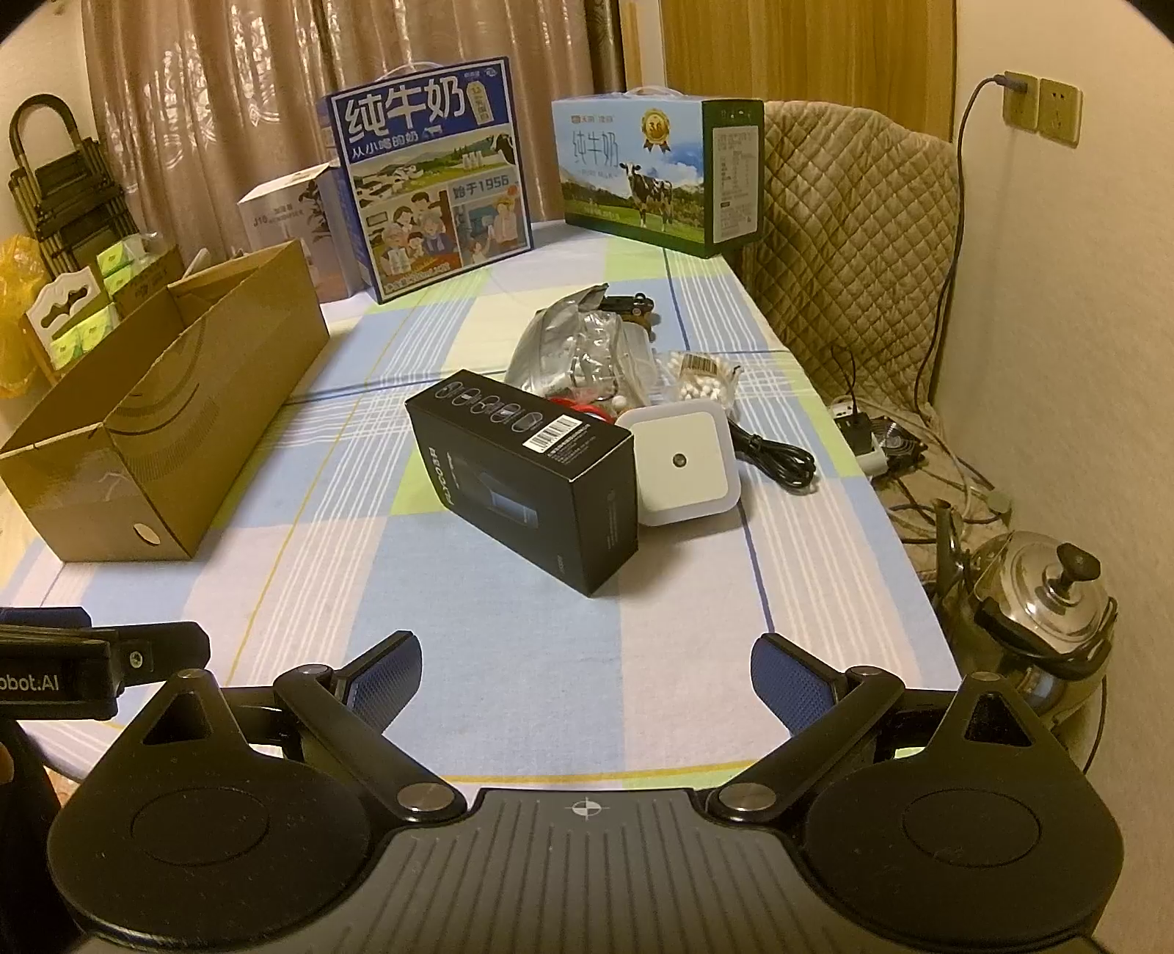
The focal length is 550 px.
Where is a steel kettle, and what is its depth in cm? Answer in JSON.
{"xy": [1025, 607], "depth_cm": 41.0}
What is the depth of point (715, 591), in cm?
28.0
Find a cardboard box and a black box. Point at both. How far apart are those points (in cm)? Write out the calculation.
Cardboard box: pixel (124, 461), depth ≈ 26.6 cm
Black box: pixel (540, 475), depth ≈ 24.5 cm
Gap across the image ≈ 28.6 cm
Depth gap = 26.6 − 24.5 = 2.1 cm
Total distance = √(gap across the image² + depth gap²) = √(28.6² + 2.1²) = 28.7 cm
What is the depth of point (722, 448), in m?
0.30
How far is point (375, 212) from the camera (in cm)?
54.5
